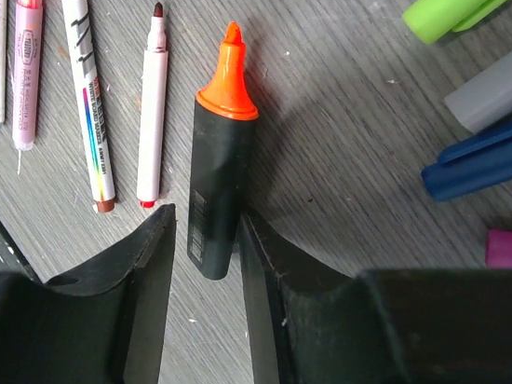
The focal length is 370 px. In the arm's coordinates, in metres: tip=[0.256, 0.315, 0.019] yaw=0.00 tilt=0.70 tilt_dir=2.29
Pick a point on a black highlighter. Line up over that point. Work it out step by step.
Black highlighter: pixel (220, 175)
Going straight down, the gripper lands at: (206, 213)
Gap right in the image ≈ 0.011 m
Gap up in the image ≈ 0.023 m
Image right, in the arm's axes = (cos(yaw), sin(yaw)) = (cos(0.00), sin(0.00)) = (1.000, 0.000)
Image up, in the arm's axes = (-sin(yaw), cos(yaw)) = (0.000, 1.000)
Move = gap right × image right + gap up × image up = 0.011 × (1.000, 0.000) + 0.023 × (0.000, 1.000) = (0.011, 0.023) m
New position = tip + move = (0.256, 0.315) + (0.011, 0.023) = (0.267, 0.338) m
Length of the move = √(0.011² + 0.023²) = 0.025 m
Lined up before moving (within 0.02 m)? 0.025 ≥ 0.02, so no
